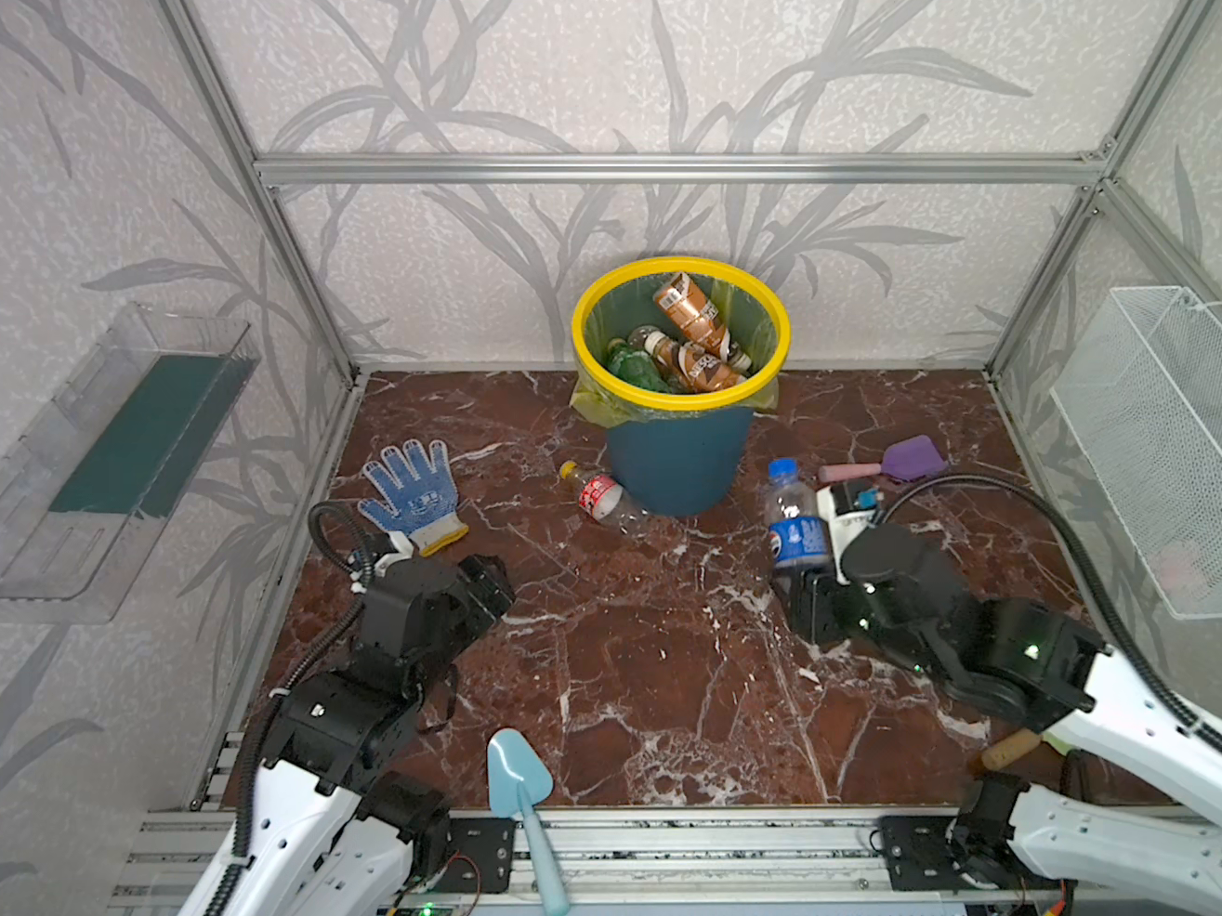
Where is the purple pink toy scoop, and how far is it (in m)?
(912, 458), 1.106 m
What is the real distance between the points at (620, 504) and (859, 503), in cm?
48.5
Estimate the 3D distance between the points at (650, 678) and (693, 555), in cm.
19.3
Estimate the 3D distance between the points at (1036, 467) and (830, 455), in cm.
36.4
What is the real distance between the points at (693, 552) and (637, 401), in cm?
30.9
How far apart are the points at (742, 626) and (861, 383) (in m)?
0.527
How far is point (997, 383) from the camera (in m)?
1.287
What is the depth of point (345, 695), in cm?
50.9
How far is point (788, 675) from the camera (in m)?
0.882
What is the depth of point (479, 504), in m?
1.056
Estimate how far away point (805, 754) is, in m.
0.821
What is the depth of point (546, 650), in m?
0.905
